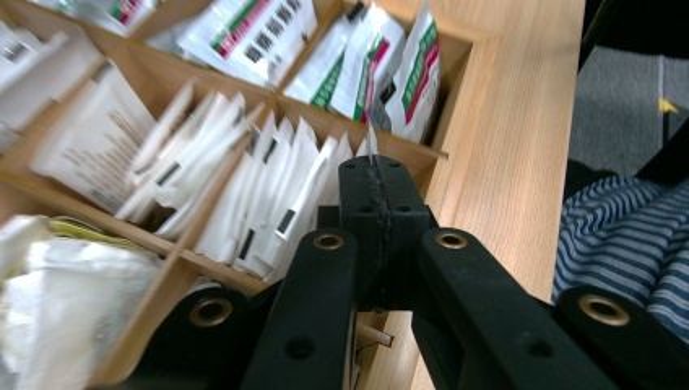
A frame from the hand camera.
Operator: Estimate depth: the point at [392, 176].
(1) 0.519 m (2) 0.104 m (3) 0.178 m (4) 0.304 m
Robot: 2
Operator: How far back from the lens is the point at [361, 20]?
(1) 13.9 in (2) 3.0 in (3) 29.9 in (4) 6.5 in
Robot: 4
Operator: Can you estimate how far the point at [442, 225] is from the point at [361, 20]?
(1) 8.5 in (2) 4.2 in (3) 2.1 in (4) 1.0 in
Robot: 2
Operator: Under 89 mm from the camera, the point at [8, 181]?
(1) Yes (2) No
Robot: 2
